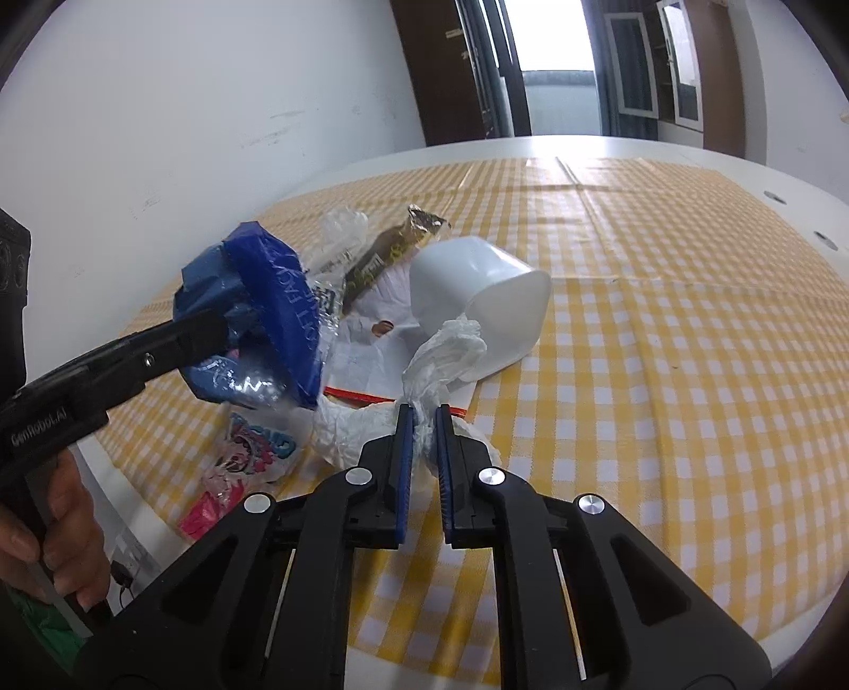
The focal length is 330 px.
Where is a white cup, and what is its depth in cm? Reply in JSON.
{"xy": [458, 276], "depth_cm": 15.6}
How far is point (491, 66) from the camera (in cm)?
218.7
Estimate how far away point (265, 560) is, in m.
0.05
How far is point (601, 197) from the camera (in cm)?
36.9
